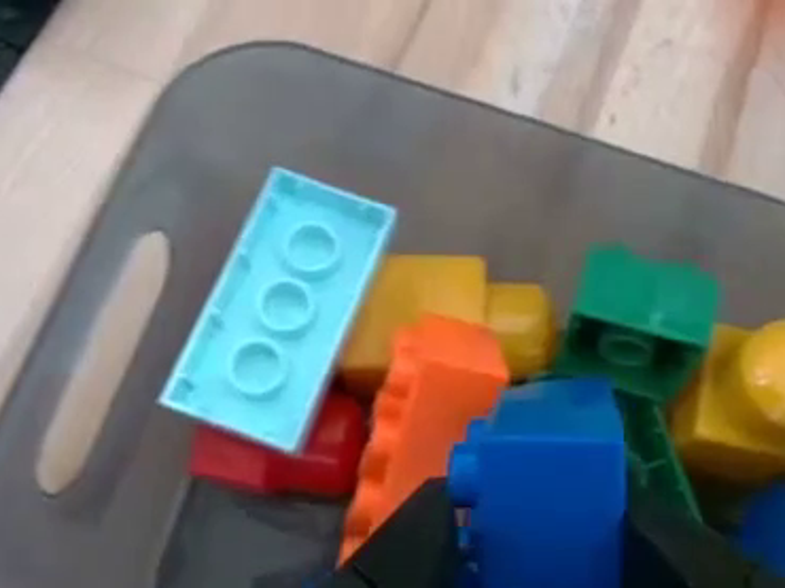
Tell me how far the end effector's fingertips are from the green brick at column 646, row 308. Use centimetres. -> 7 cm away.
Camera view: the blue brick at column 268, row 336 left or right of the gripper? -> I'm going with left.
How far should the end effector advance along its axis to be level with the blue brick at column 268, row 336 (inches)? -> 2 in forward.
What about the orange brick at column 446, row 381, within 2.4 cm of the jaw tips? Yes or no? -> No
